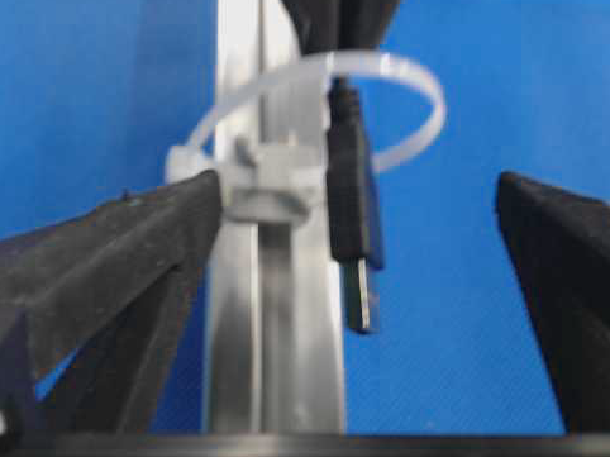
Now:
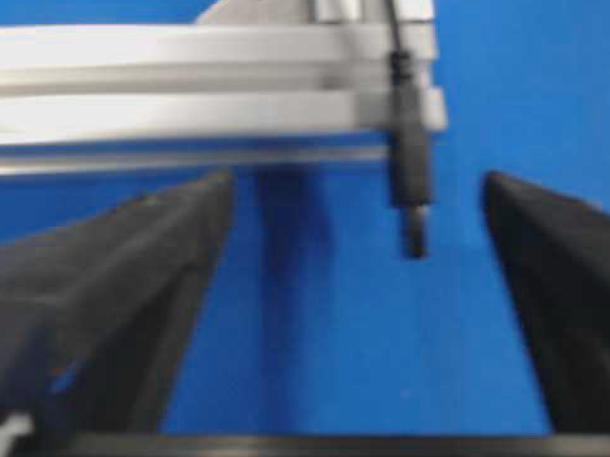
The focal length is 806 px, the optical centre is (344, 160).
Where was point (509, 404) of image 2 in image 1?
out of view
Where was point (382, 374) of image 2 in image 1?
out of view
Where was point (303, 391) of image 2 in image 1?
out of view
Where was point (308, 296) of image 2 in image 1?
out of view
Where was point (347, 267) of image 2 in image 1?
out of view
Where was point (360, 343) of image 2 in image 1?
out of view
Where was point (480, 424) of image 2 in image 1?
out of view
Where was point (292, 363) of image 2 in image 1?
out of view
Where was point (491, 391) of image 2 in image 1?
out of view
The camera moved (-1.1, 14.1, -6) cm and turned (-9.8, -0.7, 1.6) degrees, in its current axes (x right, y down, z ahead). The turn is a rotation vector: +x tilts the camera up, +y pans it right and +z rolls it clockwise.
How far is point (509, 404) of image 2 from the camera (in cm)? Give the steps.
Match in image 1: out of view, so can't triangulate
Estimated depth ≈ 19.7 cm
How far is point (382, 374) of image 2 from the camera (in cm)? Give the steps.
Match in image 1: out of view, so can't triangulate
Estimated depth ≈ 19.6 cm
